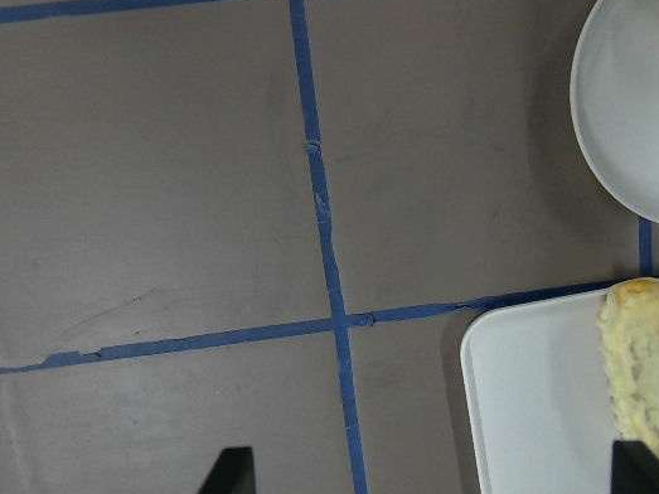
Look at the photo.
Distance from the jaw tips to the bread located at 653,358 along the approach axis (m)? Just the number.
0.253

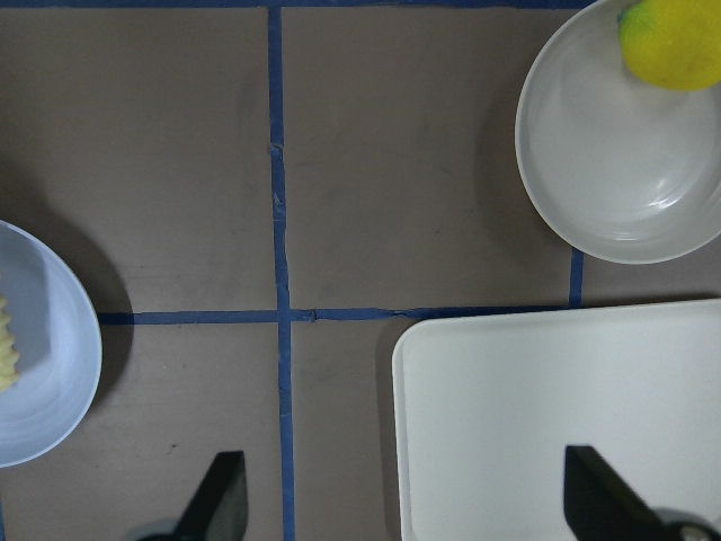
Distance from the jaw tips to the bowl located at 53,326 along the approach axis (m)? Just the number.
0.252

